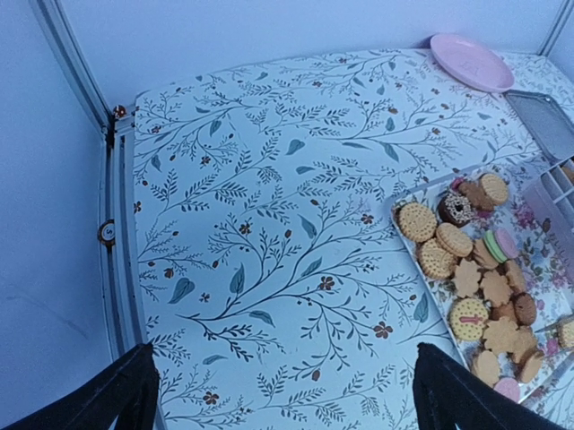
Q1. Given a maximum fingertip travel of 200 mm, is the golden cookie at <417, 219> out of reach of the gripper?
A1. yes

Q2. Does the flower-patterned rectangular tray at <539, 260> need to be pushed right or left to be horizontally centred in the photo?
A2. left

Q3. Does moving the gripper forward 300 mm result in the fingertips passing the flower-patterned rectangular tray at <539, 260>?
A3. yes

